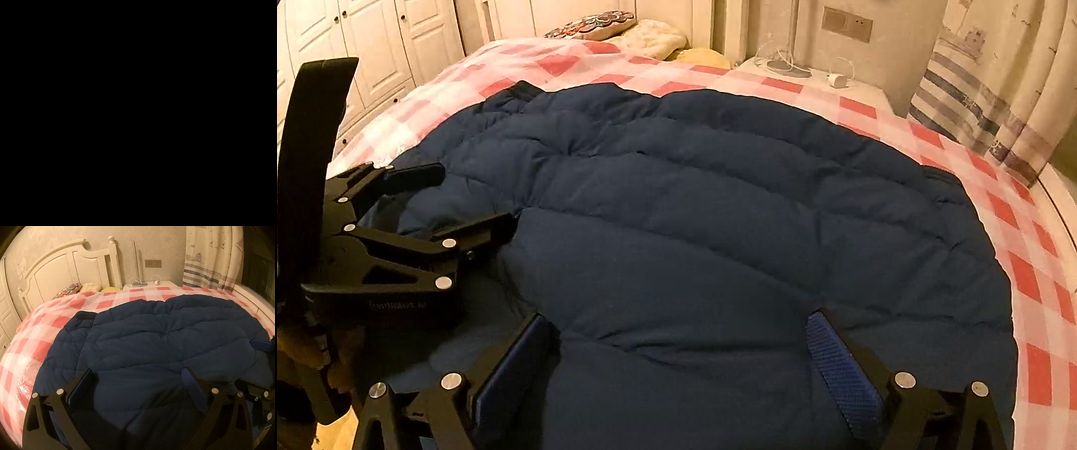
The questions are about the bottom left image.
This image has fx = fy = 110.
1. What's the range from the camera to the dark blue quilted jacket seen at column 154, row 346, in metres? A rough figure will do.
From where the picture was taken, the dark blue quilted jacket seen at column 154, row 346 is about 0.12m away.
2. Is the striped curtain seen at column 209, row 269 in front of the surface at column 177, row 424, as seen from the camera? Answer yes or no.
No
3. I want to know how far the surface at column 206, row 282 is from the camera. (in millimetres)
In camera coordinates, the surface at column 206, row 282 has a depth of 626mm.
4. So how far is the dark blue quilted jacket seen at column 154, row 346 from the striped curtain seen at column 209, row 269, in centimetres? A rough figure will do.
The 3D distance between the dark blue quilted jacket seen at column 154, row 346 and the striped curtain seen at column 209, row 269 comes to 87cm.
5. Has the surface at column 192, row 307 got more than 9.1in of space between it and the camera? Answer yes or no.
No
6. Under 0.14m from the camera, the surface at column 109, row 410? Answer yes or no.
Yes
